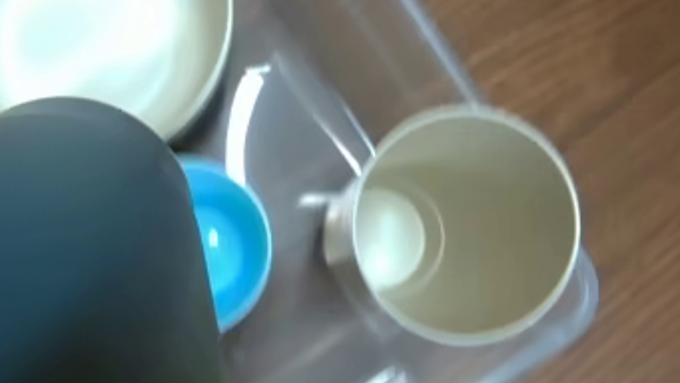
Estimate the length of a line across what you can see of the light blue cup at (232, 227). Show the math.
Real size: about 6.3 cm
Endpoints: (217, 164), (251, 307)
Size in pixels = sqrt((251 - 217)^2 + (307 - 164)^2) = 147 px
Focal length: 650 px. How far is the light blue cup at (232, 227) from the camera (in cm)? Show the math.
Depth = focal length * real size / size in pixels = 650 * 6.3 / 147 = 27.9 cm
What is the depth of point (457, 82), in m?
0.296
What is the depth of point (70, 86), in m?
0.384
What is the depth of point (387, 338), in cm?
42.6
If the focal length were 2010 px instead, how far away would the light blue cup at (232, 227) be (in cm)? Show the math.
Depth = focal length * real size / size in pixels = 2010 * 6.3 / 147 = 86.1 cm
